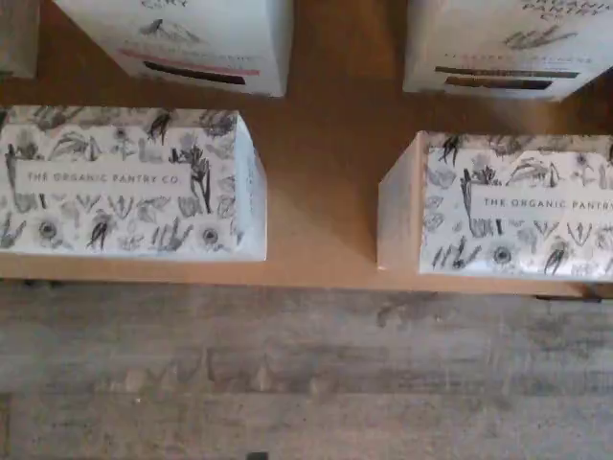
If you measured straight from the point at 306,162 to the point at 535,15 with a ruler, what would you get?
~19.3 centimetres
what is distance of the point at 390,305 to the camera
~51.0 centimetres
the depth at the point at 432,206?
~25.2 centimetres
